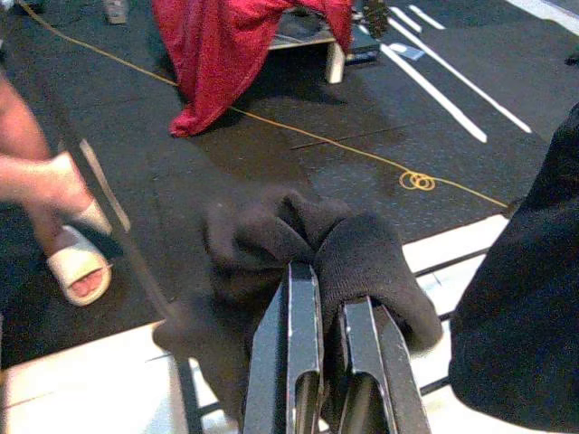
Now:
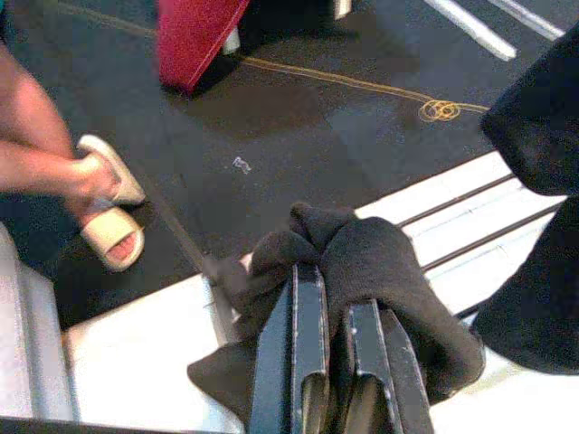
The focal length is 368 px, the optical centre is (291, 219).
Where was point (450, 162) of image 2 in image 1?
[423, 232]
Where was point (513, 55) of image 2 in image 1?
[484, 140]
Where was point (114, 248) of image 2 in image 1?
[78, 282]
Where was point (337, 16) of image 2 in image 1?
[329, 83]
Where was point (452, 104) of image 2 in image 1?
[428, 178]
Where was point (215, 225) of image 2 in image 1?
[187, 270]
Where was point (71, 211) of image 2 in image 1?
[40, 239]
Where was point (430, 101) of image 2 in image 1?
[407, 172]
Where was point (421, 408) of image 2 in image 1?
on the gripper
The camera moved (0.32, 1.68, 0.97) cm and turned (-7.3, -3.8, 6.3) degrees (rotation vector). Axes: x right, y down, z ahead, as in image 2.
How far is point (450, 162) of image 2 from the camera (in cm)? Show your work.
In image 1: (423, 232)
Lens distortion: small
With the camera's turn undone = (423, 232) rotated by (7.3, 3.8, -6.3) degrees = (450, 168)
Shift in y = 168 − 162 = 6 px, too small to triangulate
Depth ≈ 96.4 cm
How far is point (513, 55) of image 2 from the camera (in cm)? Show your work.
In image 1: (484, 140)
Lens distortion: small
With the camera's turn undone = (484, 140) rotated by (7.3, 3.8, -6.3) degrees = (512, 61)
Shift in y = 61 − 55 = 6 px, too small to triangulate
Depth ≈ 117.2 cm
